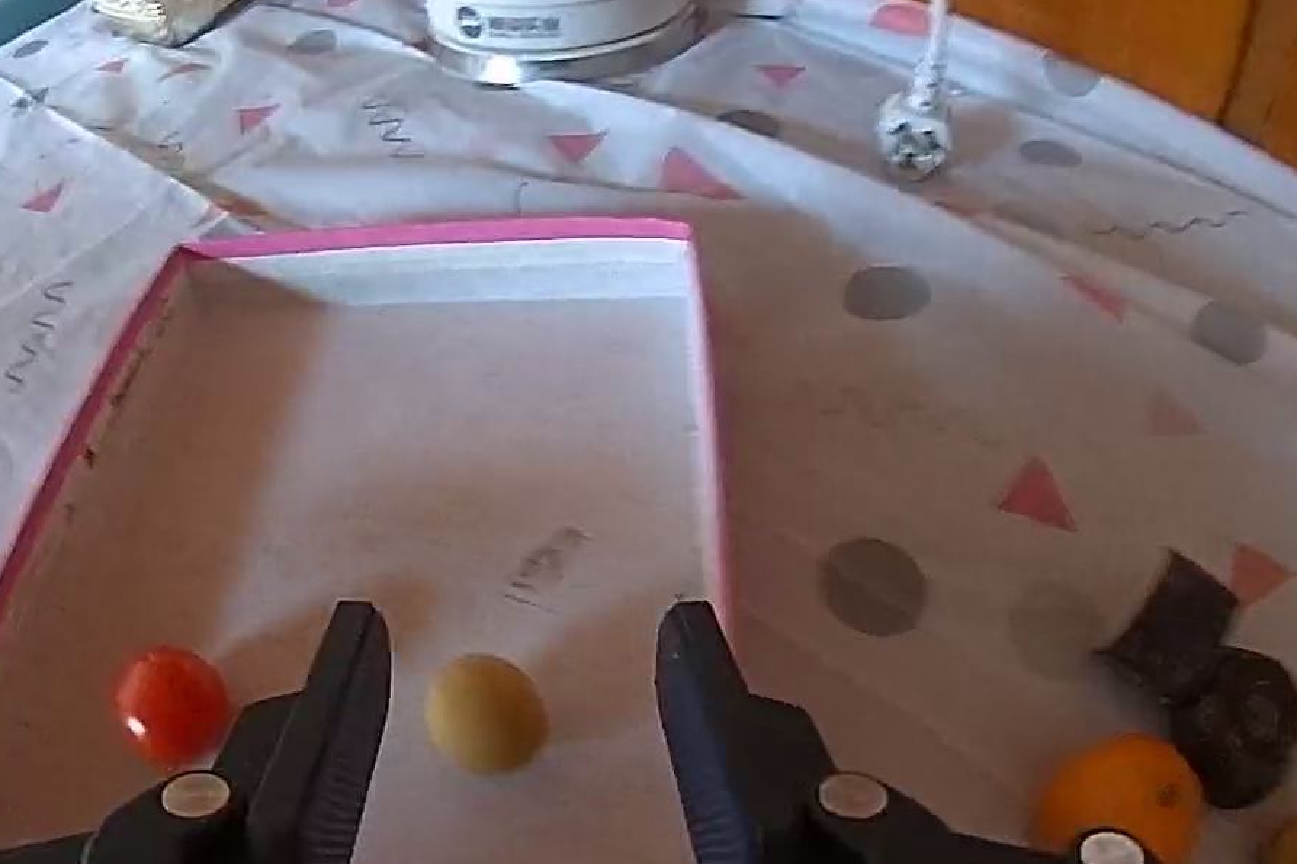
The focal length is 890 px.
1. To move the yellow fruit seen at x=485, y=715 onto the spot of the red tomato seen at x=170, y=700 by the shortest path, which way does it go in the image, right or left?
(A) right (B) left
B
2. Suppose the picture is reflected across a vertical line. Would the red tomato seen at x=170, y=700 then sit to the right or left of the yellow fruit seen at x=485, y=715?
(A) left (B) right
B
